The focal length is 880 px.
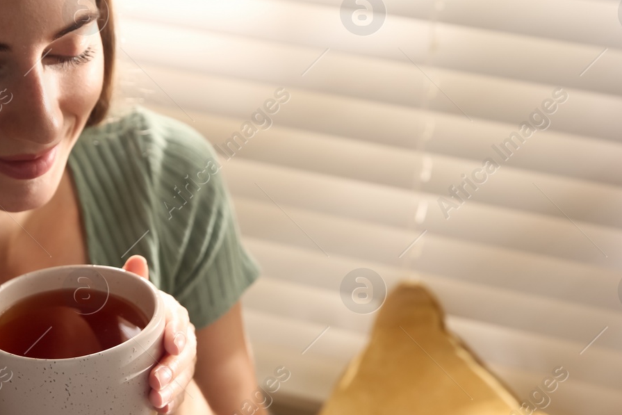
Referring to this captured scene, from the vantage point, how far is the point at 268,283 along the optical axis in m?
1.36

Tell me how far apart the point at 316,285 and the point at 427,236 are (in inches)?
7.2

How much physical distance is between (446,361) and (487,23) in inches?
17.3

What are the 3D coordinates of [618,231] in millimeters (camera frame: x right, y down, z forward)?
(403, 30, 1207)

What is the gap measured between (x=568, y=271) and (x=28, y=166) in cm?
80

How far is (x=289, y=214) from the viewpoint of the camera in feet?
4.25

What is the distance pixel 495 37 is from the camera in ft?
3.78

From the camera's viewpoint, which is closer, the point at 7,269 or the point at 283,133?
the point at 7,269

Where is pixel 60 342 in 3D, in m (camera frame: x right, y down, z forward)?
(-0.18, 0.10, 0.63)

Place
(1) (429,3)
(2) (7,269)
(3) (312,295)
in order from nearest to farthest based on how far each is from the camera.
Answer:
(2) (7,269) → (1) (429,3) → (3) (312,295)

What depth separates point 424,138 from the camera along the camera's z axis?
1218 millimetres

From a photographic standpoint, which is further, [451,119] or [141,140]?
[451,119]

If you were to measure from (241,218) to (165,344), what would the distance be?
0.71 metres

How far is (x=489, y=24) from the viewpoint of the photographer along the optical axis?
114 centimetres

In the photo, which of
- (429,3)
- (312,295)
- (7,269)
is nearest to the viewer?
(7,269)

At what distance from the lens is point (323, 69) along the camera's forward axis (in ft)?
3.94

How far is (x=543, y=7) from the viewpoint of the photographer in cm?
112

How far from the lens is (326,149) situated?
124 cm

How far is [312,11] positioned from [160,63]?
23 centimetres

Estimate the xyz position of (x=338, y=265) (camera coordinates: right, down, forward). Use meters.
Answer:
(0.04, 0.09, 1.32)

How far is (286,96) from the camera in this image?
1227mm

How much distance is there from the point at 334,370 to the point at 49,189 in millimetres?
752
